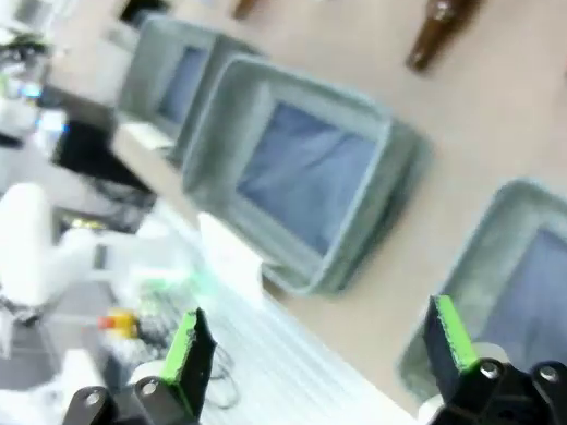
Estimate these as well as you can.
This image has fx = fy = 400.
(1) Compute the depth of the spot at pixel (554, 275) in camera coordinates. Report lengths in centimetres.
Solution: 32.0 centimetres
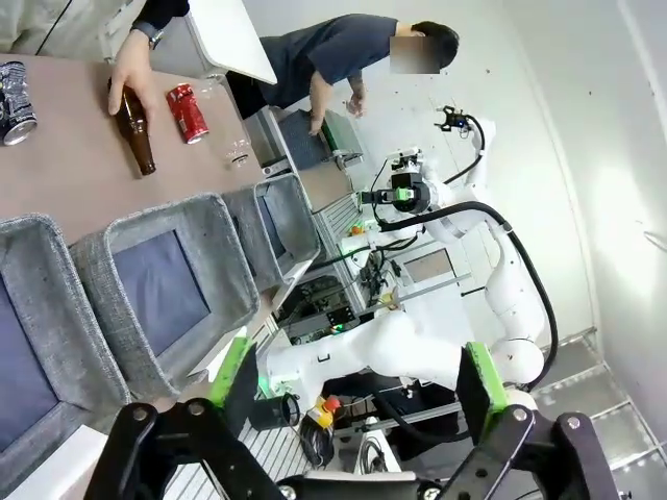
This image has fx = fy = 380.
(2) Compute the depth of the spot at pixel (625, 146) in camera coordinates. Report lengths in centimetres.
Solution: 226.6 centimetres
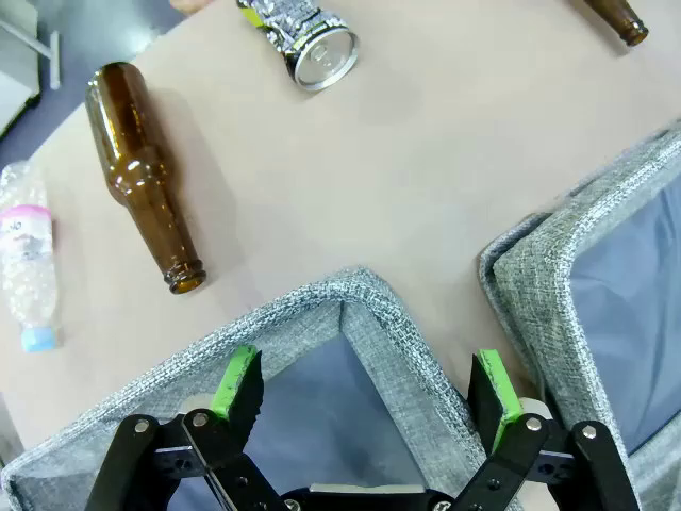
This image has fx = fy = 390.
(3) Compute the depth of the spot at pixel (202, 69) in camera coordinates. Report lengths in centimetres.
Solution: 28.0 centimetres
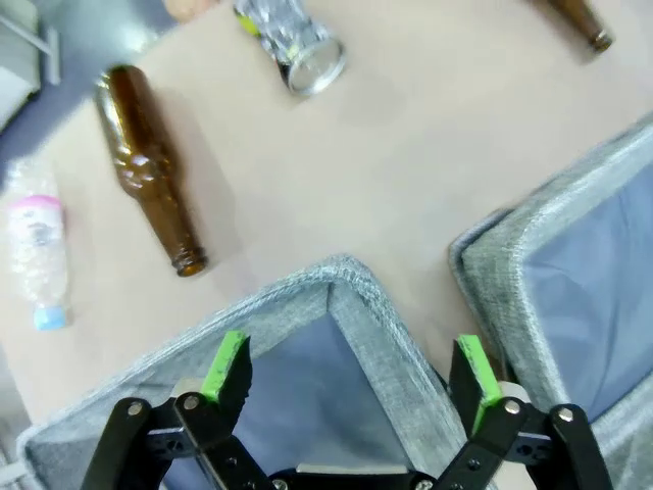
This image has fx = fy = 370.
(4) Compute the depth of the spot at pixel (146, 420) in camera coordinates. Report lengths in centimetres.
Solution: 8.5 centimetres
